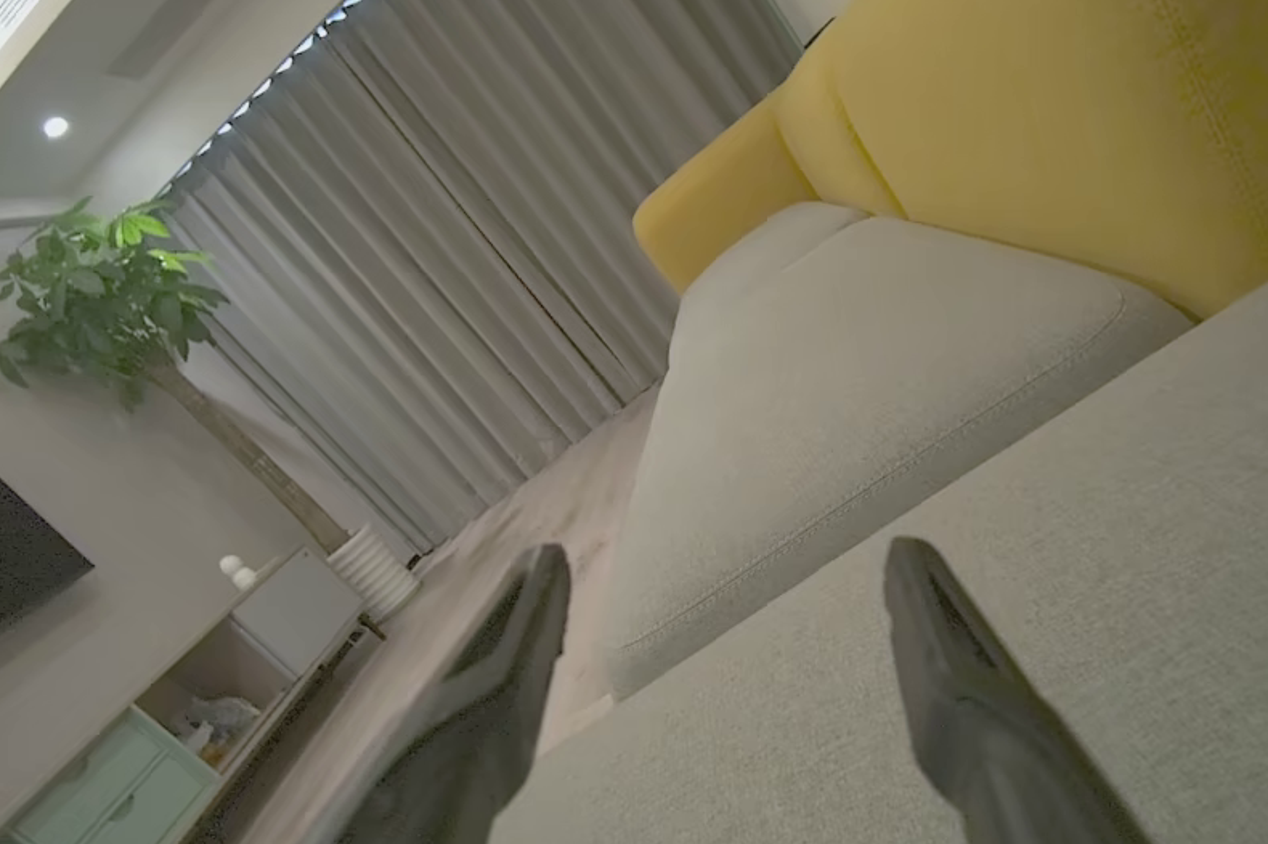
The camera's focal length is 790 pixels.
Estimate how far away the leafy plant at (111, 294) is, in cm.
283.6
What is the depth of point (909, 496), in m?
0.614
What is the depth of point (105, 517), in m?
2.759
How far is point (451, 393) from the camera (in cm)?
379.3
